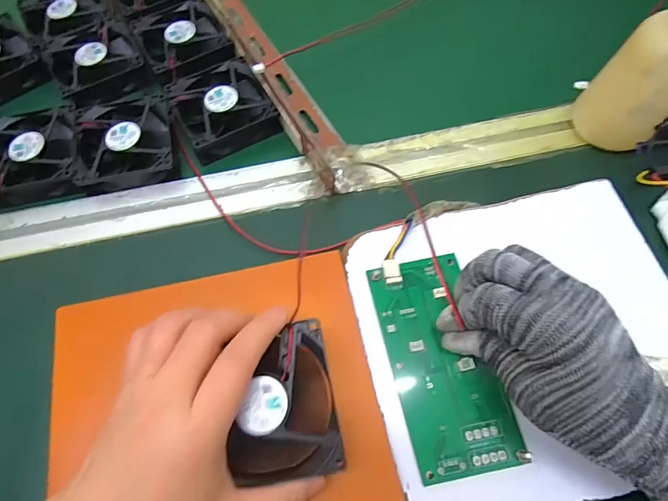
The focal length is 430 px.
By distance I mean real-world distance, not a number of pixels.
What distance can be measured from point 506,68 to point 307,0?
0.280m

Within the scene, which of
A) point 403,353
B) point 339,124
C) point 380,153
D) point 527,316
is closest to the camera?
point 527,316

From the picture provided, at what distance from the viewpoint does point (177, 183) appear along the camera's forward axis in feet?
1.153

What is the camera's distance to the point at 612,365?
0.685ft

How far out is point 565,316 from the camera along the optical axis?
0.682ft

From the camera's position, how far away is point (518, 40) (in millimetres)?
569

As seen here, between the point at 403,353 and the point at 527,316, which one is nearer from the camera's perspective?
the point at 527,316

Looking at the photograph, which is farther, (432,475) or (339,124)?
(339,124)

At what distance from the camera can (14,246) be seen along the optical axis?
324mm

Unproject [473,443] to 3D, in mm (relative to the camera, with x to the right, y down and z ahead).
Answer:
(82, 115, 264)

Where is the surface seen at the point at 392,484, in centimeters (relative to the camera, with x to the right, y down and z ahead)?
(3.3, 13.4, 25.2)

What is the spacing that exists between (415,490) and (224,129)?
0.979 ft

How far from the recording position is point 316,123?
379mm

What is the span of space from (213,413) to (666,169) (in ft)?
1.257

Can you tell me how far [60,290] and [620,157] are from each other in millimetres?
613

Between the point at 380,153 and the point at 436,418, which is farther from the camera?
the point at 380,153

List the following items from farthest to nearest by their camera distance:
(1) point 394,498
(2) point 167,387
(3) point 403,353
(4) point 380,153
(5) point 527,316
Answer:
(4) point 380,153
(3) point 403,353
(1) point 394,498
(5) point 527,316
(2) point 167,387

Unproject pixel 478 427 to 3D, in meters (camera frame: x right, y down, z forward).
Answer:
(0.087, 0.107, 0.267)

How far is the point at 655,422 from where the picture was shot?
209mm

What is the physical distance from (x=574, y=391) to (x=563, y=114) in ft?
0.873

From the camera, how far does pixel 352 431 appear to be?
0.262 metres

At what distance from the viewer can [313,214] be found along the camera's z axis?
1.151 feet

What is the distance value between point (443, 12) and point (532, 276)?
43.4 centimetres
